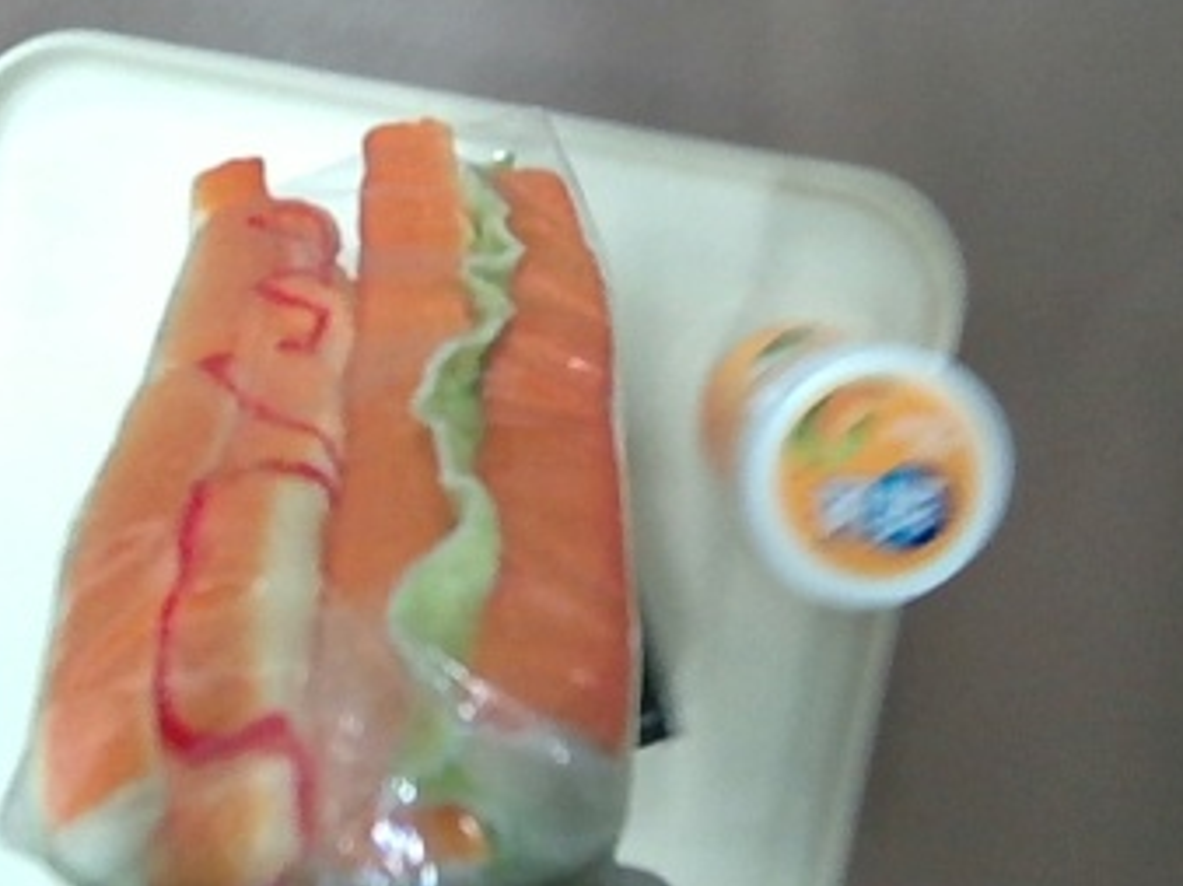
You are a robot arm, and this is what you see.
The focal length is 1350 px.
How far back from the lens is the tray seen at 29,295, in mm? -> 361
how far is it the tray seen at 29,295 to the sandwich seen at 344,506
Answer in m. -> 0.274
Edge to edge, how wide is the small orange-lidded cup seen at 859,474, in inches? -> 2.3
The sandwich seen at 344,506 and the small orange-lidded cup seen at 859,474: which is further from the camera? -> small orange-lidded cup
